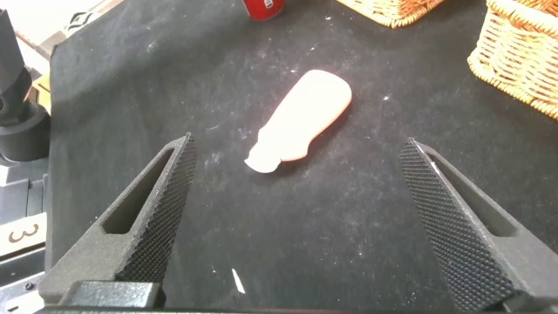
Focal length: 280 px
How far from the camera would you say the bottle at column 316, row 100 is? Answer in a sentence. The estimated depth of the bottle at column 316, row 100 from the camera is 26.8 centimetres.
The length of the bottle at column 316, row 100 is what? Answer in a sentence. Based on the photo, the length of the bottle at column 316, row 100 is estimated at 11.7 centimetres.
